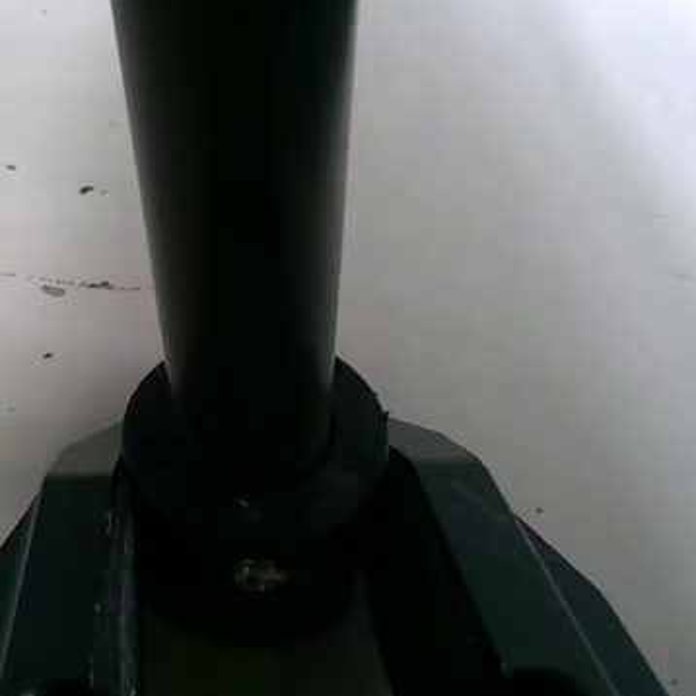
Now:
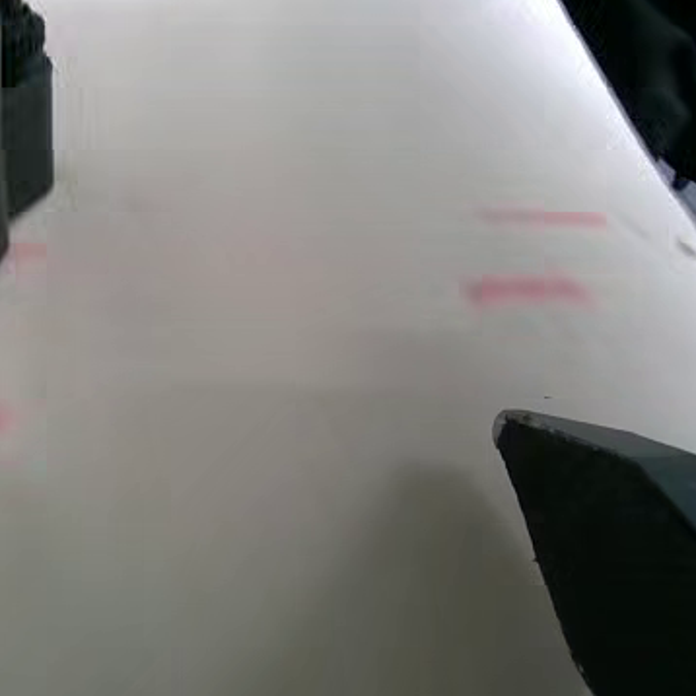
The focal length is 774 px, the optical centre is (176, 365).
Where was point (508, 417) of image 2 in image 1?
on the gripper
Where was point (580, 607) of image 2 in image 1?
on the gripper
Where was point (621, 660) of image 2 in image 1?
on the gripper
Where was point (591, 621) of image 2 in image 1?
on the gripper
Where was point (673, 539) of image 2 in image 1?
on the gripper
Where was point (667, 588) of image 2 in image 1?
on the gripper
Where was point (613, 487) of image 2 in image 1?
on the gripper
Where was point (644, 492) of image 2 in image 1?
on the gripper
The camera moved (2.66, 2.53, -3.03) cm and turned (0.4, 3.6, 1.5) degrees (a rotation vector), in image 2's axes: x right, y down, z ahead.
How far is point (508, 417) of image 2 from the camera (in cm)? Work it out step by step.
Match in image 1: it moves with the camera, so can't triangulate
Estimated depth: about 10.8 cm
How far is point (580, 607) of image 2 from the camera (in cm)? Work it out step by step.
Match in image 1: it moves with the camera, so can't triangulate
Estimated depth: about 8.0 cm
